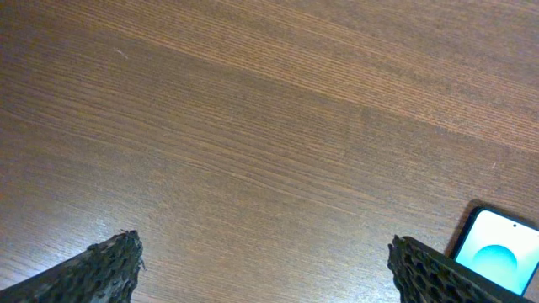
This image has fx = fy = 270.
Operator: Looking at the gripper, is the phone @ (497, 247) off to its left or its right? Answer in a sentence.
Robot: To center on the phone @ (497, 247), the arm must translate right.
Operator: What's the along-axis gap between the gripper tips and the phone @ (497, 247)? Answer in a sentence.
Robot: In the gripper's forward direction, the gap from the tips to the phone @ (497, 247) measures 5.0 inches.
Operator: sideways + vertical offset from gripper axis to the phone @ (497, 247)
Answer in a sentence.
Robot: To line the gripper up with the phone @ (497, 247) in its own frame, it should move 8.8 inches right and 5.0 inches down.
